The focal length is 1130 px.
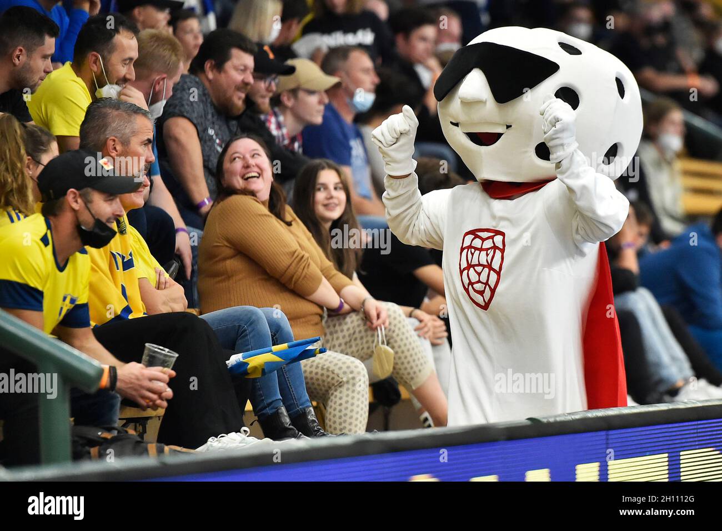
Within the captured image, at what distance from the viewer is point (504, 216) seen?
153 inches

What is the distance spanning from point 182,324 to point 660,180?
6892 millimetres

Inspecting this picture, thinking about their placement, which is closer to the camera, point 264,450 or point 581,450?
point 264,450

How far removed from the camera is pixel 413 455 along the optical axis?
3178 mm

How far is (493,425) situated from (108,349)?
1.32 meters

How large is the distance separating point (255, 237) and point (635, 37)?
7.33 metres

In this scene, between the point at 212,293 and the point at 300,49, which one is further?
the point at 300,49

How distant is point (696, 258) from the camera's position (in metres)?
7.34

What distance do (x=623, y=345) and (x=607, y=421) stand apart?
10.4ft

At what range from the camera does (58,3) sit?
494 cm

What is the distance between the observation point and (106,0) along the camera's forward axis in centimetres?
535

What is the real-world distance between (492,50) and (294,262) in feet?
4.28

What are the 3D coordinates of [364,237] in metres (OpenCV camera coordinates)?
(0.01, -0.14, 5.54)

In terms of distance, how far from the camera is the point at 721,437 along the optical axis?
388cm

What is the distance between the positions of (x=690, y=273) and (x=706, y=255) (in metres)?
0.16

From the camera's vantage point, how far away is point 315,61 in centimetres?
733

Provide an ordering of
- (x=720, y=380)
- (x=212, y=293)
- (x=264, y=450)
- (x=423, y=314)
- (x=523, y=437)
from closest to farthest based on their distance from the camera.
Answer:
(x=264, y=450)
(x=523, y=437)
(x=212, y=293)
(x=423, y=314)
(x=720, y=380)

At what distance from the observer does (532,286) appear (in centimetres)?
382

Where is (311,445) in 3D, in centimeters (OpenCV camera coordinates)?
(-13, 48, 300)

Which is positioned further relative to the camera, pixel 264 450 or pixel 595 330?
pixel 595 330

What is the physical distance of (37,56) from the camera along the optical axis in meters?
4.27

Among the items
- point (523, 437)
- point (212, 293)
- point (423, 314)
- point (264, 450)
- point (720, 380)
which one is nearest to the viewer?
point (264, 450)

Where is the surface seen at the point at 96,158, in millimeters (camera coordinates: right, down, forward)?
(-852, -347, 3643)
